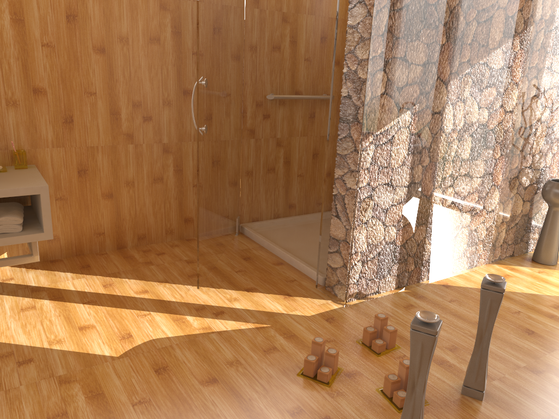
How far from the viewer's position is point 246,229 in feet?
11.1

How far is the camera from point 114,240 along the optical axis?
9.86 ft

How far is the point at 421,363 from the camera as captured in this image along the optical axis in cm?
143

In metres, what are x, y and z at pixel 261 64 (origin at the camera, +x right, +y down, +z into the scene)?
(-0.12, -0.97, 3.22)

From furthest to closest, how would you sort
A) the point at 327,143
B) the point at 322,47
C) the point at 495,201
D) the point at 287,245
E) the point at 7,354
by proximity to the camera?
the point at 322,47 → the point at 287,245 → the point at 495,201 → the point at 327,143 → the point at 7,354

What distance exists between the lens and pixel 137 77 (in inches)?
111

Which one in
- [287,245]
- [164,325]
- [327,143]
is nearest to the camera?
[164,325]

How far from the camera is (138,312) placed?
230 centimetres

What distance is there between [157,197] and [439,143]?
172 centimetres

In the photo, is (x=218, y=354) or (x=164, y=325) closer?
(x=218, y=354)

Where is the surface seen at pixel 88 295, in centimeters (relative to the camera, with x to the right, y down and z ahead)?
(-96, 43, 244)

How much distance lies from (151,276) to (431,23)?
6.32 ft

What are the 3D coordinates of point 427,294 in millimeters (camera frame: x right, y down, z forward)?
(802, 464, 2629)

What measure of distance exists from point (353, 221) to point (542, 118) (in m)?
1.51

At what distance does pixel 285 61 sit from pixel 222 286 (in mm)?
1624

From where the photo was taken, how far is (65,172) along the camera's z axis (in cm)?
274

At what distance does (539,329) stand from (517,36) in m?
1.53

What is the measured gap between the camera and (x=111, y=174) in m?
2.89

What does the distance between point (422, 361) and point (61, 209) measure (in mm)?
2203

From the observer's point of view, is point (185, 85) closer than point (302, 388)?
No

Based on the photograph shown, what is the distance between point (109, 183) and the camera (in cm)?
289

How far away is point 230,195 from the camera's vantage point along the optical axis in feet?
10.1
